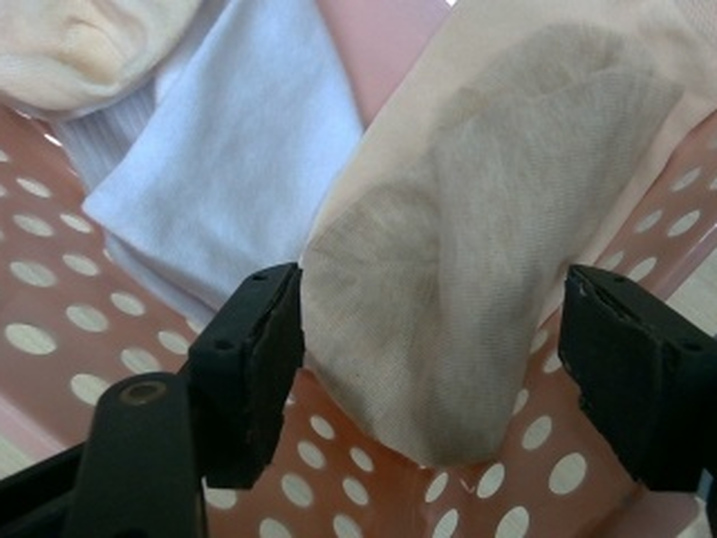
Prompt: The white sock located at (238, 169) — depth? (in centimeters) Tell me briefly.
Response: From the viewpoint of this photo, the white sock located at (238, 169) is 13.2 cm away.

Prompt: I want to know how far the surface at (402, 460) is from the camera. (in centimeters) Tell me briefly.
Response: The estimated depth of the surface at (402, 460) from the camera is 14.6 cm.

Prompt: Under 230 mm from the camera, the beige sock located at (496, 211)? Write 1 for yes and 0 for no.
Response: 1

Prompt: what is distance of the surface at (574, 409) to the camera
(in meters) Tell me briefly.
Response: The surface at (574, 409) is at a depth of 0.098 m.

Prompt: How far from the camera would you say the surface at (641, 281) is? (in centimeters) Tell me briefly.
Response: The surface at (641, 281) lies at roughly 11.1 cm from the camera.

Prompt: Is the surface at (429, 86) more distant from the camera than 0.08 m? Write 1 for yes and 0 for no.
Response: 1

